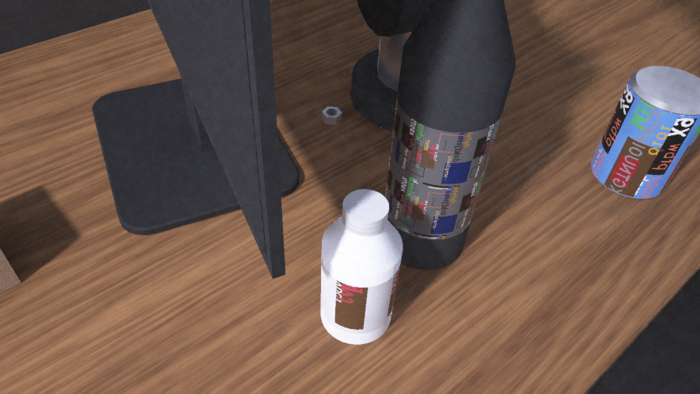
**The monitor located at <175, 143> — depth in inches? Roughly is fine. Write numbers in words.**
twenty-three inches

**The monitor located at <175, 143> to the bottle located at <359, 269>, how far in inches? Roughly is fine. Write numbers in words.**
eleven inches

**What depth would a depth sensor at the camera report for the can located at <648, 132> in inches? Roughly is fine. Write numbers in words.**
twenty inches

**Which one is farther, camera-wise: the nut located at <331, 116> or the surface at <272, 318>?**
the nut located at <331, 116>

